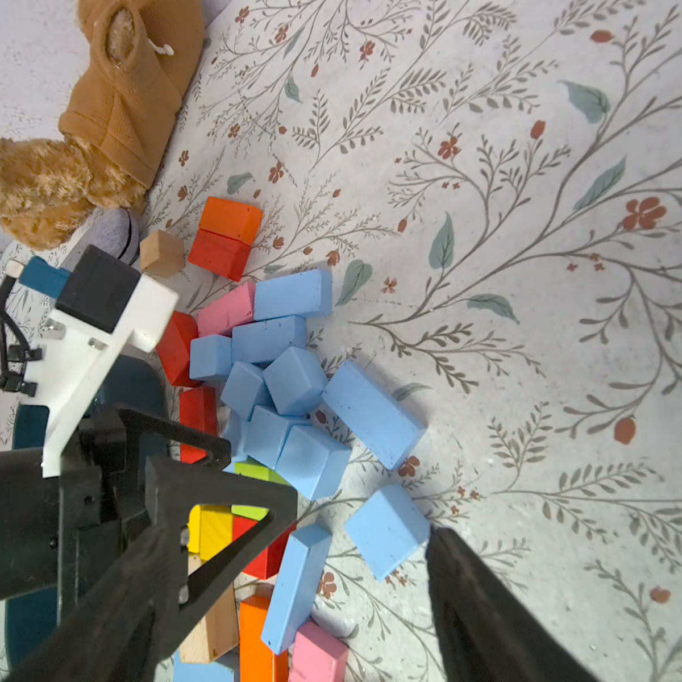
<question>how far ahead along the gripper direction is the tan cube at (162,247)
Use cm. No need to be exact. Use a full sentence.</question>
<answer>For the fingertips to be even with the tan cube at (162,247), the arm must advance 29 cm.</answer>
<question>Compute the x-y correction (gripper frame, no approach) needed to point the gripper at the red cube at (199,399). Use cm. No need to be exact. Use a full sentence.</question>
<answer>To center the red cube at (199,399) on the tool axis, the gripper moves 8 cm left and 10 cm down.</answer>
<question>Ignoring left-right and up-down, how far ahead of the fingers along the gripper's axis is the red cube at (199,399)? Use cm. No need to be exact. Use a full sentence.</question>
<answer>The axial distance from the jaws to the red cube at (199,399) is 19 cm.</answer>
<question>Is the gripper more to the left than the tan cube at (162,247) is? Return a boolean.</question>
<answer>False</answer>
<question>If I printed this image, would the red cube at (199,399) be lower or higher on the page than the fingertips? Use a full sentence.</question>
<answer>The red cube at (199,399) is higher in the image.</answer>
